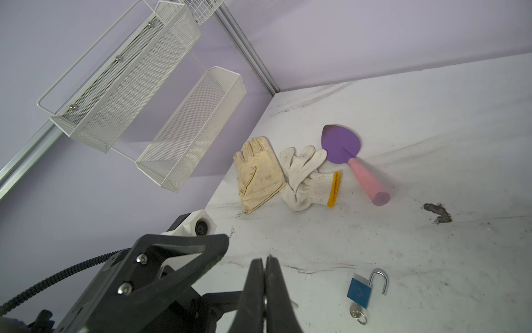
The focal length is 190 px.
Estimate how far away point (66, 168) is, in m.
0.428
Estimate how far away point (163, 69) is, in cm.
40.7
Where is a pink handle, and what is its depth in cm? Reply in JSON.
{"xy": [377, 193], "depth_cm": 27.1}
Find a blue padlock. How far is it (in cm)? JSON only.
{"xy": [359, 293], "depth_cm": 24.9}
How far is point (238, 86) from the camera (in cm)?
49.3
